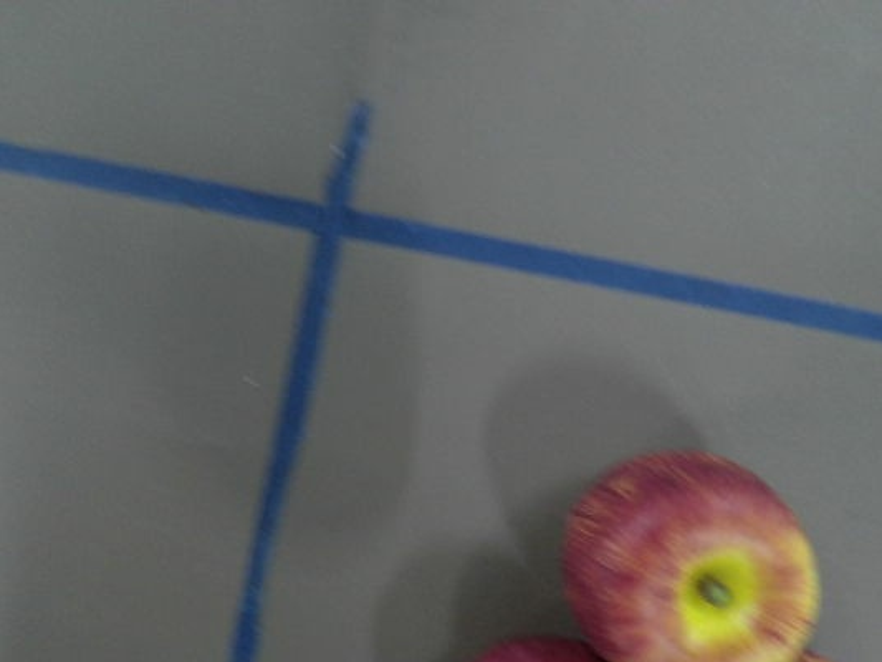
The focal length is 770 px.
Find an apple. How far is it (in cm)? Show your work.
Pixel: (694, 583)
Opposite edges: (581, 628), (796, 521)
Span in pixels = √((796 − 581)² + (628 − 521)²) = 240 px
True span ≈ 6.7 cm
Depth = focal length × true span ÷ span in pixels = 770 × 6.7 ÷ 240 = 21.5 cm
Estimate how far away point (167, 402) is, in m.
0.257
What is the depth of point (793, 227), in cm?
26.4
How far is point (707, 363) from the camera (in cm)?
26.5
